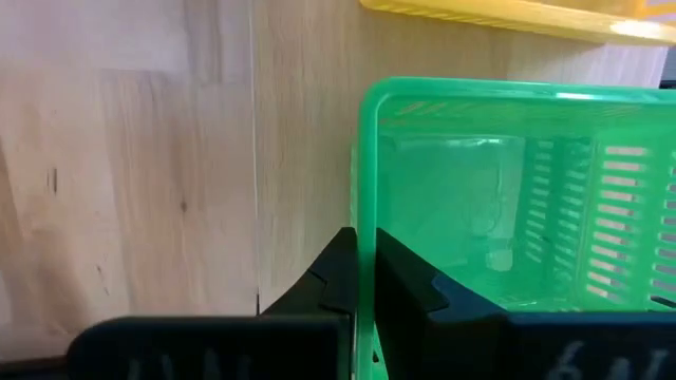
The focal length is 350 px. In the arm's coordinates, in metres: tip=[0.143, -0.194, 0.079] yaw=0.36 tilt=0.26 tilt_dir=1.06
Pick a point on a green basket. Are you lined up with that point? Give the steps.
Green basket: pixel (518, 172)
Spot straight below the gripper: (324, 190)
Offset right in the picture ~ 0.118 m
Offset up in the picture ~ 0.010 m
Picture right, in the arm's axes = (cos(yaw), sin(yaw)) = (cos(0.36), sin(0.36)) = (0.936, 0.352)
Picture up, in the arm's axes = (-sin(yaw), cos(yaw)) = (-0.352, 0.936)
Move = offset right * picture right + offset up * picture up = 0.118 * (0.936, 0.352) + 0.010 * (-0.352, 0.936) = (0.107, 0.051) m
Target = tip + move = (0.143, -0.194) + (0.107, 0.051) = (0.250, -0.143) m
Distance to move = sqrt(0.107**2 + 0.051**2) = 0.119 m
Lined up (within 0.02 m)? 0.119 >= 0.02, so no
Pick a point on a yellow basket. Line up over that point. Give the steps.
Yellow basket: pixel (637, 26)
Spot straight below the gripper: (324, 190)
Offset right in the picture ~ 0.150 m
Offset up in the picture ~ 0.087 m
Picture right, in the arm's axes = (cos(yaw), sin(yaw)) = (cos(0.36), sin(0.36)) = (0.936, 0.352)
Picture up, in the arm's axes = (-sin(yaw), cos(yaw)) = (-0.352, 0.936)
Move = offset right * picture right + offset up * picture up = 0.150 * (0.936, 0.352) + 0.087 * (-0.352, 0.936) = (0.110, 0.134) m
Target = tip + move = (0.143, -0.194) + (0.110, 0.134) = (0.253, -0.060) m
Distance to move = sqrt(0.110**2 + 0.134**2) = 0.173 m
Already lined up (within 0.02 m)? 0.173 >= 0.02, so no
